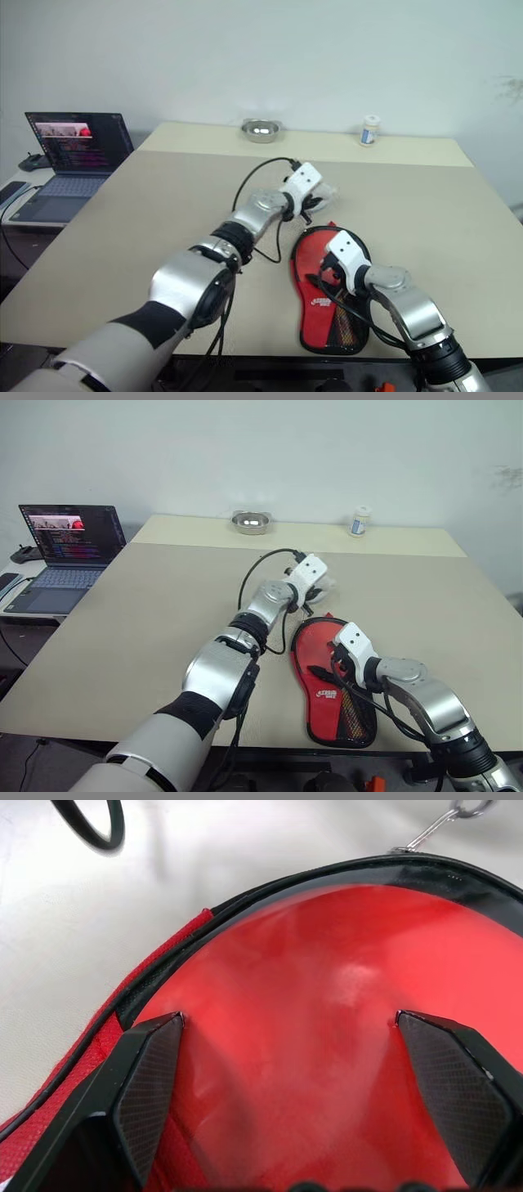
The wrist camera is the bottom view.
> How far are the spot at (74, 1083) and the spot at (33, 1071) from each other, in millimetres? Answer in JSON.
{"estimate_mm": 30}
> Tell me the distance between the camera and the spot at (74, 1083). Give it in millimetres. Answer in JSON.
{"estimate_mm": 93}
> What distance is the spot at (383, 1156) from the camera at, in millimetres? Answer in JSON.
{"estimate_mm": 88}
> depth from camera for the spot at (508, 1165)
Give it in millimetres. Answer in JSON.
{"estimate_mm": 61}
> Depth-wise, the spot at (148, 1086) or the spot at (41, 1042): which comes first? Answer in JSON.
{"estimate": "spot at (148, 1086)"}
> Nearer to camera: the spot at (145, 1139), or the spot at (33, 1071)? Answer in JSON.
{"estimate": "spot at (145, 1139)"}
